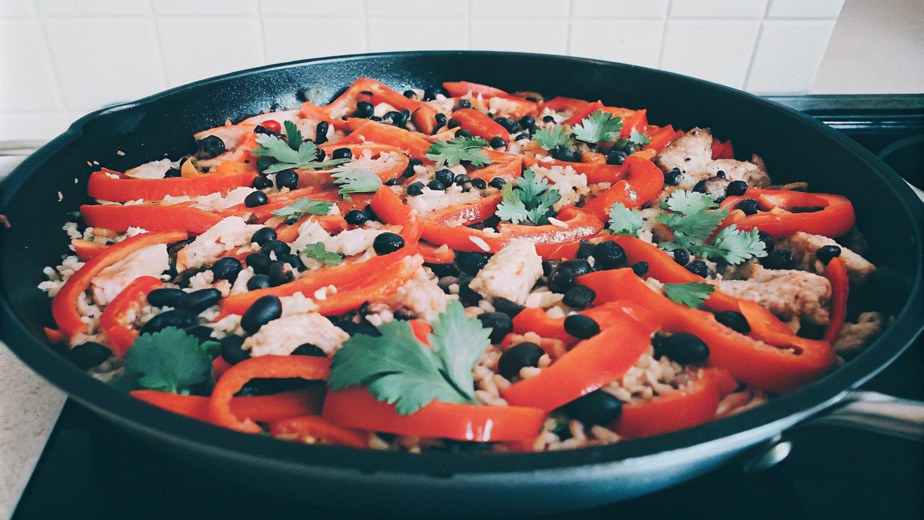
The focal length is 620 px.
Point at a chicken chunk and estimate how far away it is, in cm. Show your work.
Location: (784, 293)
Endpoints: (719, 282), (827, 301)
Apparent span = sqrt((827 - 719)^2 + (301 - 282)^2) = 110 px
Physical span: about 3.4 cm
Depth = focal length * physical span / apparent span = 620 * 3.4 / 110 = 19.2 cm
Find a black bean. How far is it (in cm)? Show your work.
Location: (594, 408)
Endpoints: (562, 409), (622, 407)
Apparent span = sqrt((622 - 562)^2 + (409 - 407)^2) = 60 px
Physical span: about 1.5 cm
Depth = focal length * physical span / apparent span = 620 * 1.5 / 60 = 15.5 cm
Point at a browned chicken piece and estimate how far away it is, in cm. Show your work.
Location: (811, 261)
Endpoints: (776, 239), (872, 272)
Apparent span = sqrt((872 - 776)^2 + (272 - 239)^2) = 102 px
Physical span: about 3.5 cm
Depth = focal length * physical span / apparent span = 620 * 3.5 / 102 = 21.3 cm
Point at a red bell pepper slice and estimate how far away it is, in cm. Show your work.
Location: (719, 336)
Endpoints: (579, 277), (815, 378)
Apparent span = sqrt((815 - 579)^2 + (378 - 277)^2) = 257 px
Physical span: about 7.1 cm
Depth = focal length * physical span / apparent span = 620 * 7.1 / 257 = 17.1 cm
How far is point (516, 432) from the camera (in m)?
0.145
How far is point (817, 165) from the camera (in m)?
0.244
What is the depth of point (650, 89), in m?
0.300
